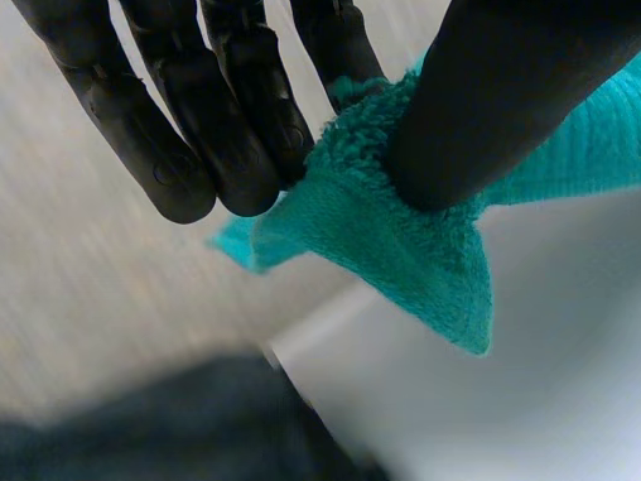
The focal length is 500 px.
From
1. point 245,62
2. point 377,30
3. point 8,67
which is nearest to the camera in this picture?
point 245,62

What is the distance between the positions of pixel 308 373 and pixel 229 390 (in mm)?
141

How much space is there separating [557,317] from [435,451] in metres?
0.137

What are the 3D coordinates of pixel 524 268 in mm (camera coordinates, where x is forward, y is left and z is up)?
(445, -180, -24)

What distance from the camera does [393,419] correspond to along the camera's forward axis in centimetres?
36.1

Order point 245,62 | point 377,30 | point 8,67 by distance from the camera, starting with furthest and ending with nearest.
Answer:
point 377,30
point 8,67
point 245,62

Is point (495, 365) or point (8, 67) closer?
point (495, 365)

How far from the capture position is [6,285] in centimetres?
51.0

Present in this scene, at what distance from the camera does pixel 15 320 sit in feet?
1.701

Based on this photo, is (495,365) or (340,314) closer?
(495,365)

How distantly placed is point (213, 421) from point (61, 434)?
0.101 meters

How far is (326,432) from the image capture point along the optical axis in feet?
1.076

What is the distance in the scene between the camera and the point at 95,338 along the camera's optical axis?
0.548 metres

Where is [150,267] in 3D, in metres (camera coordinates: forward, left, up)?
(0.551, 0.191, -0.030)

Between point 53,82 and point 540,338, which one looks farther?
point 53,82

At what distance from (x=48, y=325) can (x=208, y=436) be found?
1.002 ft

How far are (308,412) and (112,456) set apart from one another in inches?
5.10

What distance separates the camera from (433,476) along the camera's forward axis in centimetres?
30.0

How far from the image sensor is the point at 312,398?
0.437m

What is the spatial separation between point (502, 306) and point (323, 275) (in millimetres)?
252

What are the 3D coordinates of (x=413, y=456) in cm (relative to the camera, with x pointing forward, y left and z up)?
(32.2, -5.9, -13.7)

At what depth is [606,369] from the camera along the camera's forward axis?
30.8cm

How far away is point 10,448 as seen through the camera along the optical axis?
0.312 m
